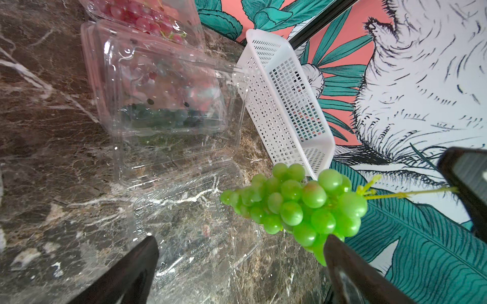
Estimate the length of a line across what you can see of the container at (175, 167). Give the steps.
Actual span ≈ 23.7 cm
Edges: (114, 169), (239, 138)
Span in pixels = √((239 - 114)² + (169 - 138)²) = 129 px
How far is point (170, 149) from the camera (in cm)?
26.9
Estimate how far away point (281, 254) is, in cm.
37.3
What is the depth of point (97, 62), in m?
0.177
